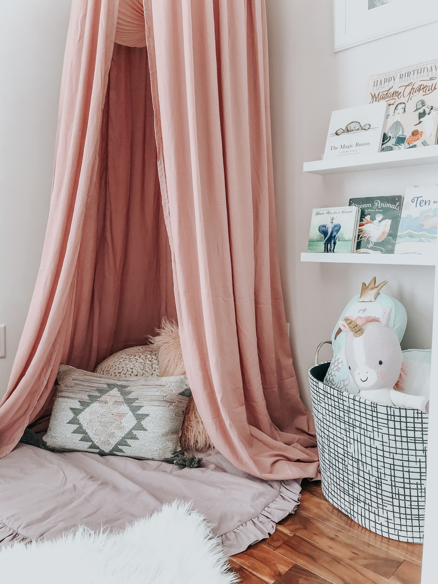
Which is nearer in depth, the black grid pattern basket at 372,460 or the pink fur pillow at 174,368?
the black grid pattern basket
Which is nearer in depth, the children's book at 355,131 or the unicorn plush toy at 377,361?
the unicorn plush toy
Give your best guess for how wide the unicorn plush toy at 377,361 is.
0.16 metres
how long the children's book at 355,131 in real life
0.25 metres
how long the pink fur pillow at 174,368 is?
0.51 metres
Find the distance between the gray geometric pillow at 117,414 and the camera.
2.31 metres
